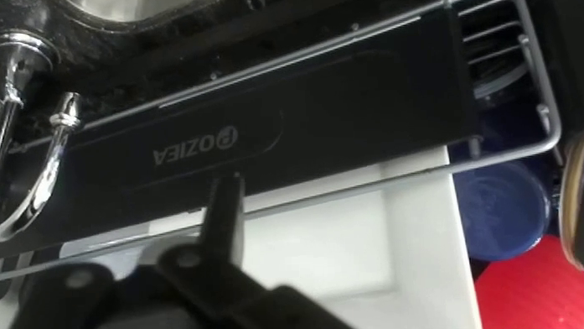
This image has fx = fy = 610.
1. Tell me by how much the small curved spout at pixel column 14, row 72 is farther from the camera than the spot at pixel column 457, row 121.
Estimated 17.4 centimetres.
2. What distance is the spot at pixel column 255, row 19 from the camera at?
Somewhere near 39.1 centimetres.
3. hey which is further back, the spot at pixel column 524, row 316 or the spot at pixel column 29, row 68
The spot at pixel column 29, row 68 is the farther one.
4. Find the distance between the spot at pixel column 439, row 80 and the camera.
Estimated at 30.7 centimetres.
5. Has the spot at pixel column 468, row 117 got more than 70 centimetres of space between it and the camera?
Nope
